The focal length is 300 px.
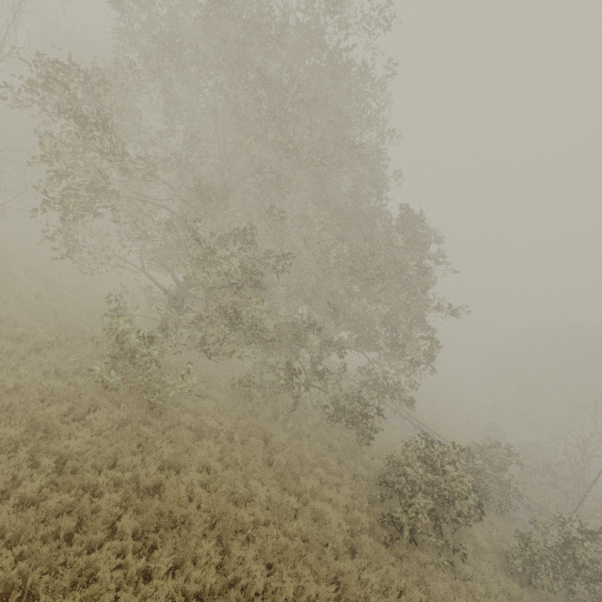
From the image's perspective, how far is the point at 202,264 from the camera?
9.34 meters

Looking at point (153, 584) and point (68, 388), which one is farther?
point (68, 388)

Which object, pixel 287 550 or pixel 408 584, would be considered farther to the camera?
pixel 408 584

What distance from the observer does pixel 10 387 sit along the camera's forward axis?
8.45 meters

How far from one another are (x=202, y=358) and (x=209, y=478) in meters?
7.84

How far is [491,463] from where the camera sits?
16406 mm

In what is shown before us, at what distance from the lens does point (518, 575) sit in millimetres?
11516

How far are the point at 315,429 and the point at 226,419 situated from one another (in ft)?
15.9

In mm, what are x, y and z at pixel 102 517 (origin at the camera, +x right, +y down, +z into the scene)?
(-4345, 4758, 6605)

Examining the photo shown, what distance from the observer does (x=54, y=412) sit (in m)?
8.05

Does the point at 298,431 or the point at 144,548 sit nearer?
the point at 144,548

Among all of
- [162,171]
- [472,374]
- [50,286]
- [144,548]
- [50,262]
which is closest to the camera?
[144,548]

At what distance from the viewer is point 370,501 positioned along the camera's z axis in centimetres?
1211

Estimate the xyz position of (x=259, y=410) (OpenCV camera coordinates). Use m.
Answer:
(-1.96, 5.14, 14.11)

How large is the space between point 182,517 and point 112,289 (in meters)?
16.6

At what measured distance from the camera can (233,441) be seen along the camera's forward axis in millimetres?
11555

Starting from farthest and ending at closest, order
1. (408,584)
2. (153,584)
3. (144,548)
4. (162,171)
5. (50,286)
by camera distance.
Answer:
1. (50,286)
2. (162,171)
3. (408,584)
4. (144,548)
5. (153,584)

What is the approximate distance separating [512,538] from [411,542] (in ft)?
26.4

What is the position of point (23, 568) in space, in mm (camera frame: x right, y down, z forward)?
(-4767, 4605, 5180)

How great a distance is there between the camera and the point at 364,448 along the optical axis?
50.1ft

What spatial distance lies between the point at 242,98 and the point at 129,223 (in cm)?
838

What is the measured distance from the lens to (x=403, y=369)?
1583cm

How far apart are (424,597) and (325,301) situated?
11.5 metres
